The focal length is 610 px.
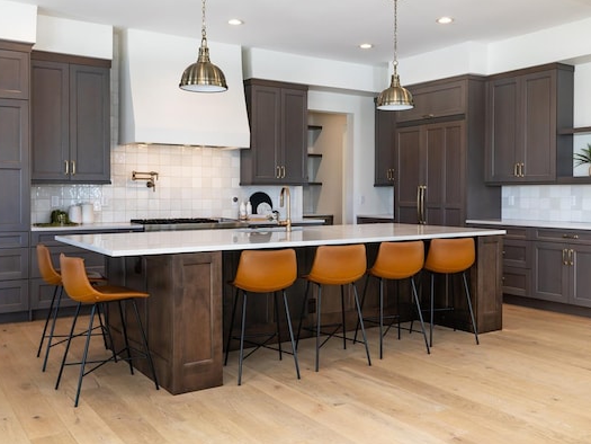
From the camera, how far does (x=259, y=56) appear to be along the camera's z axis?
7.16 meters

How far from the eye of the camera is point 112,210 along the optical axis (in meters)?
6.58

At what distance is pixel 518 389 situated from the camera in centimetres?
363

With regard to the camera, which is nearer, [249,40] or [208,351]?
[208,351]

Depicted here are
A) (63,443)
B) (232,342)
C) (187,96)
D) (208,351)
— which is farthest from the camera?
(187,96)

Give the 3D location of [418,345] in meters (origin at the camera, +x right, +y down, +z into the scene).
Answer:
(0.95, 0.95, 4.71)

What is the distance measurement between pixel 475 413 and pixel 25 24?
491 cm

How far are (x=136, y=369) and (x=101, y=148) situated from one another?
2868mm

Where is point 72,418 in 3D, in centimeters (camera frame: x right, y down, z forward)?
(-115, 102, 319)

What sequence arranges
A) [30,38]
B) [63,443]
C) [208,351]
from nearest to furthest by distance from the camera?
1. [63,443]
2. [208,351]
3. [30,38]

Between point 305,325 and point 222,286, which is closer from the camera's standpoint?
point 222,286

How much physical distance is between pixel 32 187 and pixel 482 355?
454cm

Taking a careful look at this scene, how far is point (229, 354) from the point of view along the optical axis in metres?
4.42

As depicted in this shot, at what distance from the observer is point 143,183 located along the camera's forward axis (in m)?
6.76

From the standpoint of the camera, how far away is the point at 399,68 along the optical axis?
25.4ft

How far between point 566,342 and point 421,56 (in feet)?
13.1

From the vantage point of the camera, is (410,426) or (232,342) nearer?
(410,426)

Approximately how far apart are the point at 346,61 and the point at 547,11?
9.00ft

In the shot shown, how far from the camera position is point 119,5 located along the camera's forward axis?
5.50 meters

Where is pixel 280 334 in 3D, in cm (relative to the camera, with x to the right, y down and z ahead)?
(-11, 86, 470)

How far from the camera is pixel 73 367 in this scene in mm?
4129

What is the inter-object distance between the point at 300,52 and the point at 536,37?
2672mm

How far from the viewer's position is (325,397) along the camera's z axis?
3.52 metres
